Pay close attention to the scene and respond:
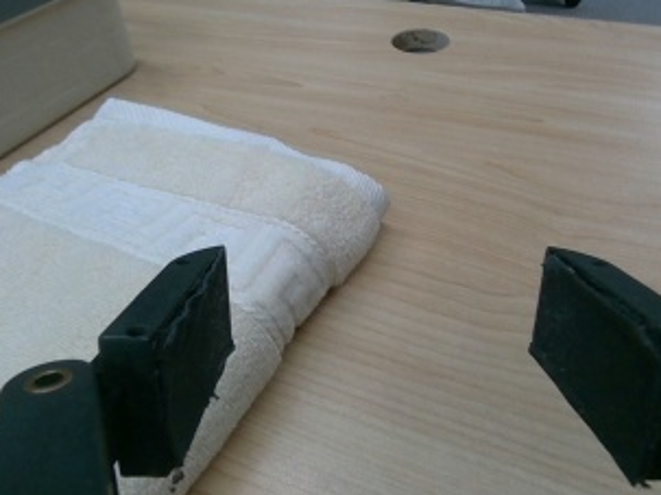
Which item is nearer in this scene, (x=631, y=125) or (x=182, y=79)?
(x=631, y=125)

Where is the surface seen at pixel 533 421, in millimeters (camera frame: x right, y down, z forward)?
(73, 63, 169)

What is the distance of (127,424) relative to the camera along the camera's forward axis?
0.226ft

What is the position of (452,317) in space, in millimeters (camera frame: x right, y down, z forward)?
(53, 30, 204)

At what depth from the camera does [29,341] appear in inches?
6.37

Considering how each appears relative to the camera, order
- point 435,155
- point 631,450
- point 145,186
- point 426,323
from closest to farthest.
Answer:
point 631,450
point 426,323
point 145,186
point 435,155

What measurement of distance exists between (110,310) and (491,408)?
0.467ft

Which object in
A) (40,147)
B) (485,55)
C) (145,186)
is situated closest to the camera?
(145,186)

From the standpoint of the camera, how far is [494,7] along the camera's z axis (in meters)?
1.67

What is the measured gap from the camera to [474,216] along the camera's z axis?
0.809ft

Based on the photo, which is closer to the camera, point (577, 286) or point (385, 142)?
point (577, 286)

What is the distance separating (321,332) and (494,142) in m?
0.17

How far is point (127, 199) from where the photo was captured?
0.22m

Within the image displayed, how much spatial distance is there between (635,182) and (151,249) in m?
0.25

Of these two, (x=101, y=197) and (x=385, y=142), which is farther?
(x=385, y=142)

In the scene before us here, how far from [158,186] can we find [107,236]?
1.56 inches

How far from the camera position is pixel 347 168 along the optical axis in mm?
227

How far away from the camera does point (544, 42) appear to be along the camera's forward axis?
1.259 feet

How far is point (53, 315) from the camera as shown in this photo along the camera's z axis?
0.554 ft

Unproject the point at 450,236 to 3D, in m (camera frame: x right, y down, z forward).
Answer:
(0.061, -0.006, 0.238)

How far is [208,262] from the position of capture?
0.09 m

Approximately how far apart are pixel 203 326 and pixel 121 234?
13.1 cm

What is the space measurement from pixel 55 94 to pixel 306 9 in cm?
25.2
